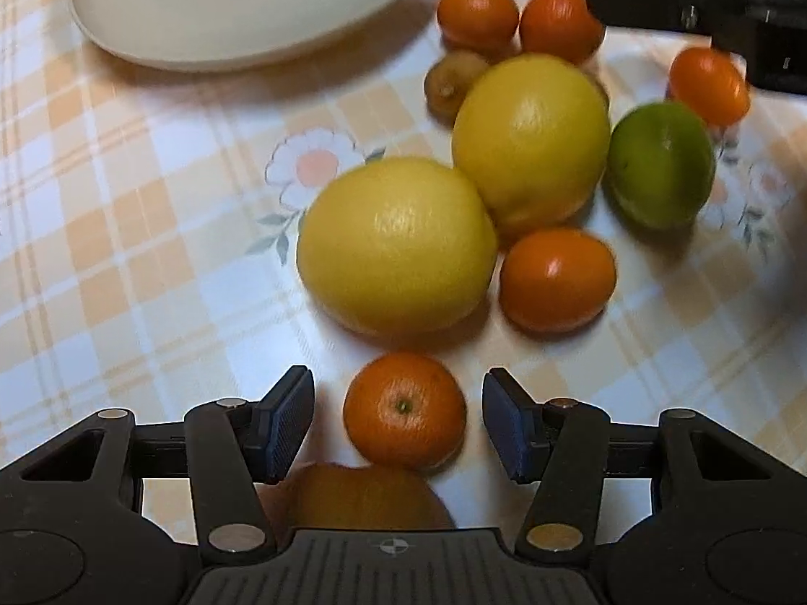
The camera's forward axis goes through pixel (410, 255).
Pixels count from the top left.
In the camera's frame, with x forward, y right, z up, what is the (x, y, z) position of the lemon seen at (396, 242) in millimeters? (154, 1, 2)
